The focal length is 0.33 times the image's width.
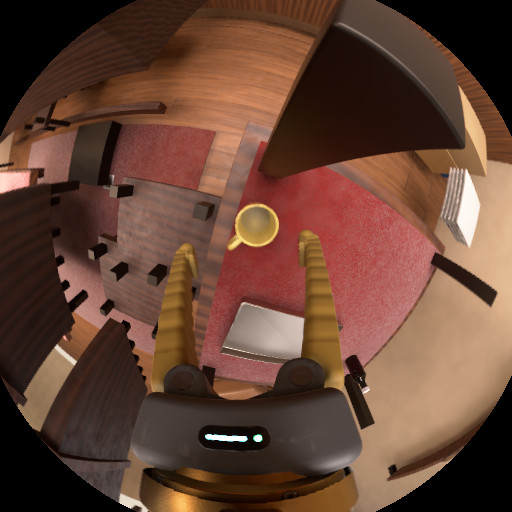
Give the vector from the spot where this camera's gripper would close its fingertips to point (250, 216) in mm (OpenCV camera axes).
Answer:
(2, -69, 97)

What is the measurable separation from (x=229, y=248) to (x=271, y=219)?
0.315 ft

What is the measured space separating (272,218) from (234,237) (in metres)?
0.082

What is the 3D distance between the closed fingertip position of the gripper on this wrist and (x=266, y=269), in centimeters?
15.8

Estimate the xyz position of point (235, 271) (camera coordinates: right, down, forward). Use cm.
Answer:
(-4.6, 3.5, 38.1)

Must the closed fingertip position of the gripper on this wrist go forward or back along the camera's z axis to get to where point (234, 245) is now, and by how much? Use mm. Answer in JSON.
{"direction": "forward", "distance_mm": 54}

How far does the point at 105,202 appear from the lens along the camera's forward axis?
3.101 ft

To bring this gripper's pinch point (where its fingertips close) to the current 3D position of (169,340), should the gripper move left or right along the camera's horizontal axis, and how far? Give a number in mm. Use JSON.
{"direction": "left", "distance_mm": 33}

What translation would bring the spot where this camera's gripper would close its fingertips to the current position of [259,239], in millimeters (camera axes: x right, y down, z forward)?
(19, -20, 68)

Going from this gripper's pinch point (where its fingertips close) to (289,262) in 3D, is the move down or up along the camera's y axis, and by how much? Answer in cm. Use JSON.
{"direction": "down", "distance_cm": 2.4}

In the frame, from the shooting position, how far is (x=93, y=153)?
65.0 centimetres

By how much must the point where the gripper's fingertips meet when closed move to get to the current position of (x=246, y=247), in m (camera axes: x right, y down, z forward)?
(-0.008, -0.009, 0.127)

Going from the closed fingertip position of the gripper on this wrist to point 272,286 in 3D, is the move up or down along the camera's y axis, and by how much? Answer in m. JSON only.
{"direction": "down", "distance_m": 0.082}

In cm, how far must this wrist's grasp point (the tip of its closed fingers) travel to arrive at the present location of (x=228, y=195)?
14.5

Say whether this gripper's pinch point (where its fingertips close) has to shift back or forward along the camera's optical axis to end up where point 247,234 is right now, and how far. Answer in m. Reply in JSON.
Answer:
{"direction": "forward", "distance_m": 0.083}

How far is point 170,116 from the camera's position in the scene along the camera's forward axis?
2.556ft

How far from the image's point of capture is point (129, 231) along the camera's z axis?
585mm

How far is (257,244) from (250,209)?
86mm

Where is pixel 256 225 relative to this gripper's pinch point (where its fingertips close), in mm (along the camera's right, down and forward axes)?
(13, -52, 104)

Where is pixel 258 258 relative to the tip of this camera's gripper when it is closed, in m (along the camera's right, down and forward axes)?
(0.018, 0.015, 0.138)
